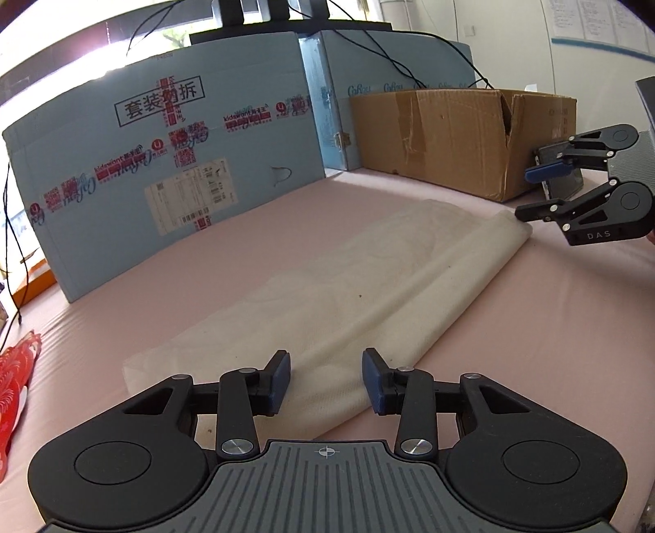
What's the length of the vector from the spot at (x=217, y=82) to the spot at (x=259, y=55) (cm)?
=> approx. 8.2 centimetres
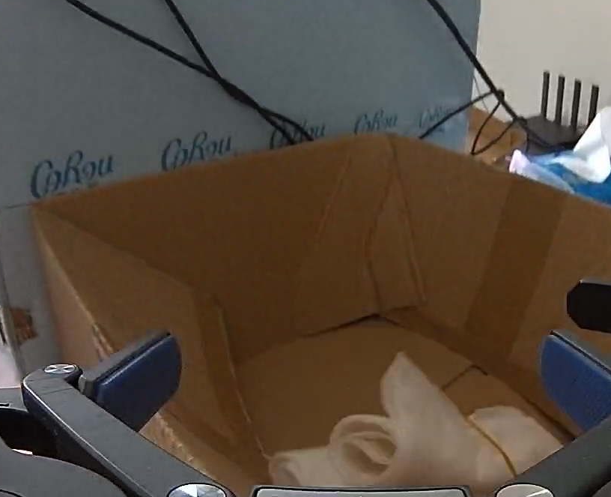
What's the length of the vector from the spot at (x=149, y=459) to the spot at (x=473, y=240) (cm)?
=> approx. 35.0 centimetres
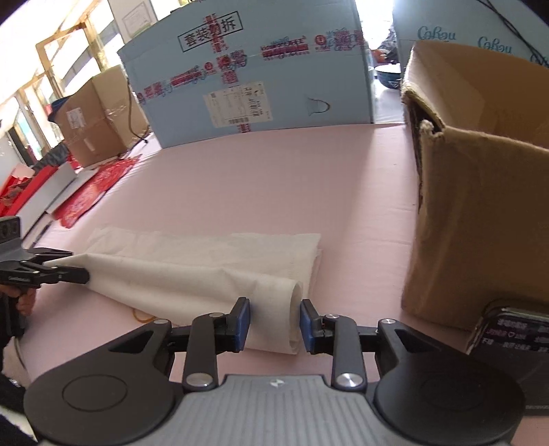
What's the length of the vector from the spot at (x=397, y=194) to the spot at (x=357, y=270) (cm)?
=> approx. 10.2 centimetres
